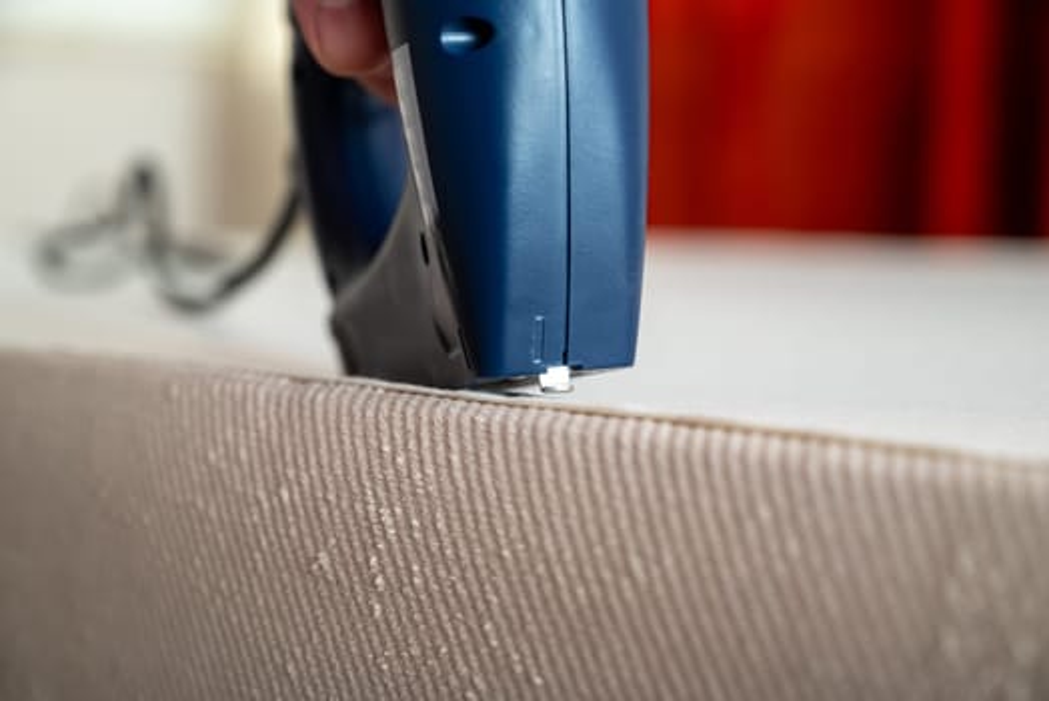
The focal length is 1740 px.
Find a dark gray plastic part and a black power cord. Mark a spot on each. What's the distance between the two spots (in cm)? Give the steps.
Dark gray plastic part: pixel (405, 309), depth ≈ 39.5 cm
Black power cord: pixel (155, 247), depth ≈ 71.1 cm
Offset across the image ≈ 12.8 cm
Depth offset = 71.1 - 39.5 = 31.6 cm
Straight-line distance = sqrt(offset across the image^2 + depth offset^2) = sqrt(12.8^2 + 31.6^2) = 34.1 cm
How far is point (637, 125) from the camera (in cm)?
37.2
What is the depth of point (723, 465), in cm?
32.0
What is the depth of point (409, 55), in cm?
36.5
